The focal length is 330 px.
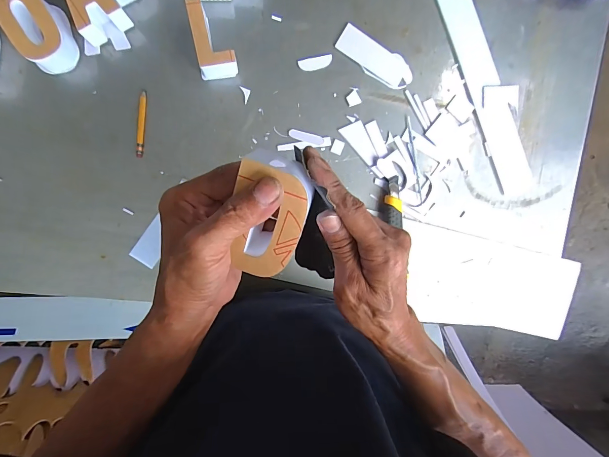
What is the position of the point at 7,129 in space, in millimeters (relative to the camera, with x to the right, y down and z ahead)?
(-405, -135, 445)

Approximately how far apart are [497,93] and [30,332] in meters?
1.513

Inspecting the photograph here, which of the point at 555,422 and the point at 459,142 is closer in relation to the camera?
the point at 459,142

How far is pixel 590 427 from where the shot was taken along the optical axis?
4.725 feet

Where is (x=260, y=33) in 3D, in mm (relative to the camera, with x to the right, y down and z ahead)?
(-63, -278, 462)

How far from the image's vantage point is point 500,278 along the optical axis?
0.545 m

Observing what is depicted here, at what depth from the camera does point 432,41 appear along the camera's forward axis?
487 millimetres

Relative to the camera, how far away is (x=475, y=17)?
0.485m

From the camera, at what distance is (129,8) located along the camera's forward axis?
440mm

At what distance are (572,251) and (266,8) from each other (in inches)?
64.99

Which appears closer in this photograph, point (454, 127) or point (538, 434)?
point (454, 127)

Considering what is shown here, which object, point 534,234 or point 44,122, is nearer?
point 44,122

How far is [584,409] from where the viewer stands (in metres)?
1.470

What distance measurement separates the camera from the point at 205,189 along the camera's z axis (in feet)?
0.794

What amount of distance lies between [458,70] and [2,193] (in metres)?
0.681

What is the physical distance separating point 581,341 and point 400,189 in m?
1.599

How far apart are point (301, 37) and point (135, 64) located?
238 mm

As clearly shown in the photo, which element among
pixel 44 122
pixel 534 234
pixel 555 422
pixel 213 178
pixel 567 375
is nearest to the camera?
pixel 213 178

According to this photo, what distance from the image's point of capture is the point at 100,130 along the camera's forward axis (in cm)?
45.4

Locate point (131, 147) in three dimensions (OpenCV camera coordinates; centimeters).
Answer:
(-24.4, -11.4, 46.1)

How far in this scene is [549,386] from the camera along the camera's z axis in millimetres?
1493

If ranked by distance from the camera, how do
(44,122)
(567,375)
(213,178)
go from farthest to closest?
(567,375) > (44,122) > (213,178)

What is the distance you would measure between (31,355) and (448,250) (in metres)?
1.383
